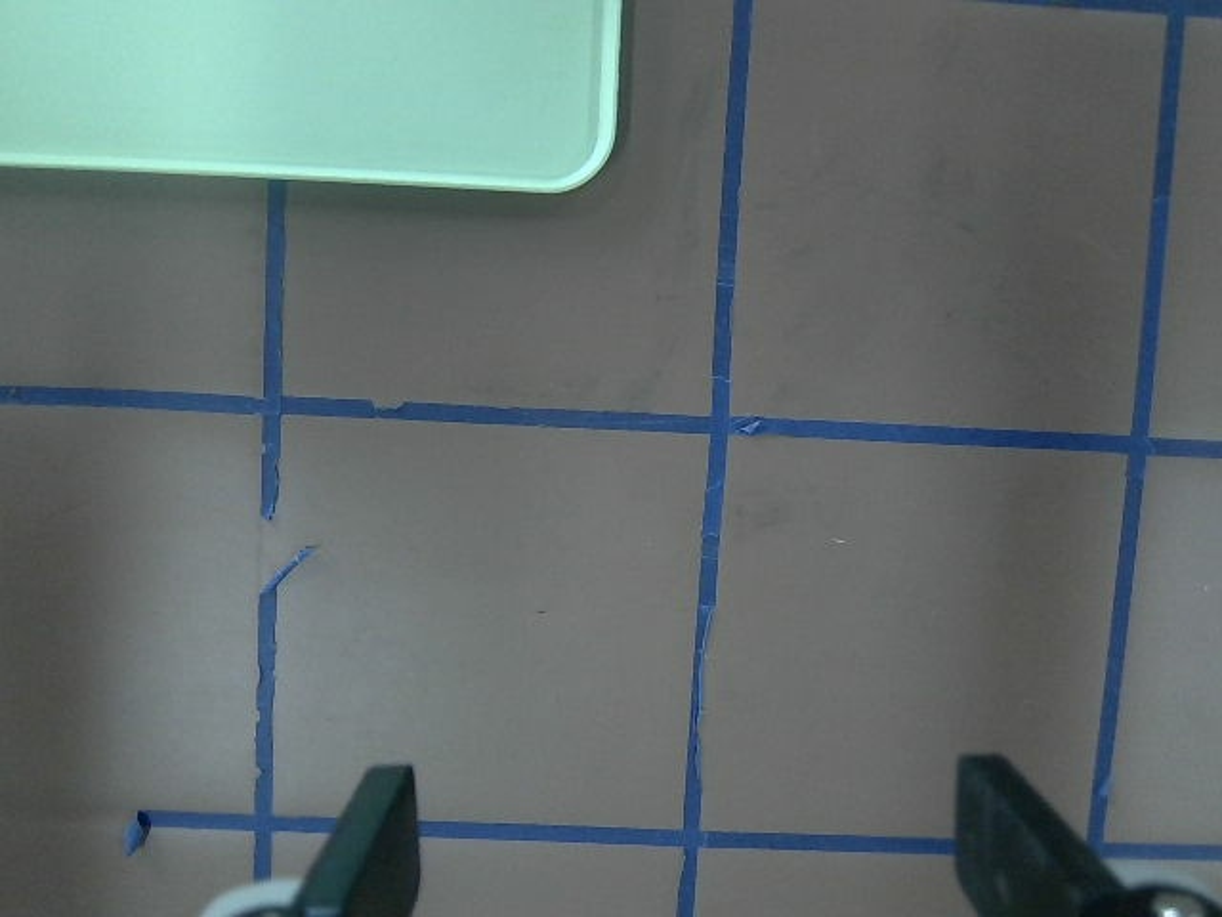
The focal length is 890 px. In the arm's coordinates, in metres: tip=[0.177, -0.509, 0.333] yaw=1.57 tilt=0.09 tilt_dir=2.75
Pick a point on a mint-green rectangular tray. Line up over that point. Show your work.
Mint-green rectangular tray: pixel (455, 94)
Where the gripper would land: (622, 551)
Gap right in the picture ≈ -0.084 m
Gap up in the picture ≈ 0.244 m
Picture right, in the arm's axes = (cos(yaw), sin(yaw)) = (cos(1.57), sin(1.57)) = (0.001, 1.000)
Picture up, in the arm's axes = (-sin(yaw), cos(yaw)) = (-1.000, 0.001)
Move = gap right × picture right + gap up × picture up = -0.084 × (0.001, 1.000) + 0.244 × (-1.000, 0.001) = (-0.244, -0.084) m
Goal = tip + move = (0.177, -0.509) + (-0.244, -0.084) = (-0.067, -0.593) m
Distance to move = √((-0.244)² + (-0.084)²) = 0.258 m
Lined up already (within 0.02 m)? 0.258 ≥ 0.02, so no
